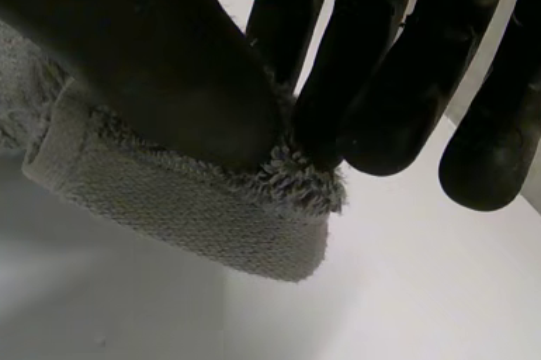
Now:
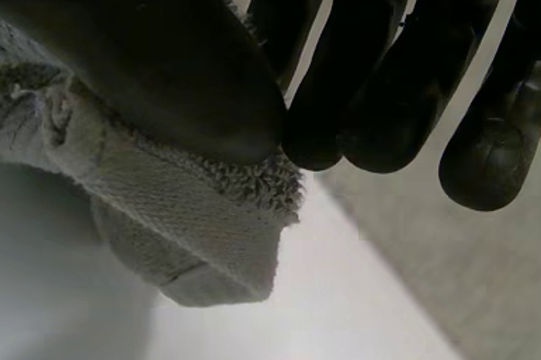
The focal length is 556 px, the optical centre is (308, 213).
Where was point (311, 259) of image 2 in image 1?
hidden
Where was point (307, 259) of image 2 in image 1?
hidden
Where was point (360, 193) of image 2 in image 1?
hidden
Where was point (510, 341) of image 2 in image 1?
out of view
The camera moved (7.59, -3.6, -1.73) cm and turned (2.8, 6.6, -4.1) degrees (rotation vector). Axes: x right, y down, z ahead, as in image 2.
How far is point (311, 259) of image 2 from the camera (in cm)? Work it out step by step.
In image 1: hidden, so can't triangulate
Depth ≈ 54.9 cm
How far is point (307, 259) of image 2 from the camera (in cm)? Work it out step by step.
In image 1: hidden, so can't triangulate
Depth ≈ 54.4 cm
